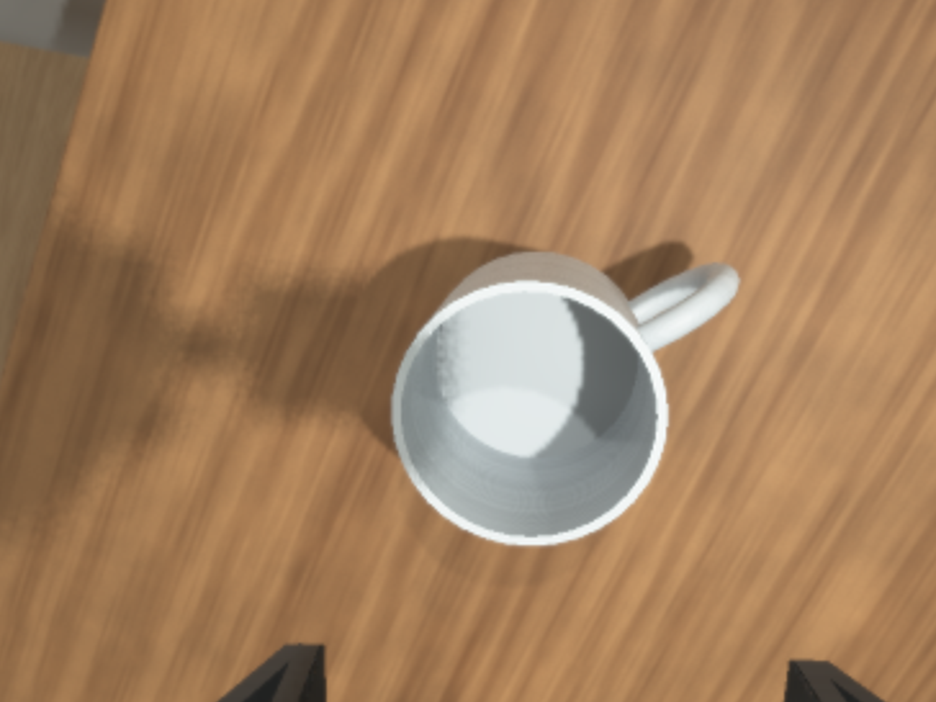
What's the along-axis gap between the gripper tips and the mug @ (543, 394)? 24.6 centimetres
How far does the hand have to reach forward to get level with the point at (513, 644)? 24.9 centimetres
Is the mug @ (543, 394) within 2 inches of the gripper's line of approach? yes
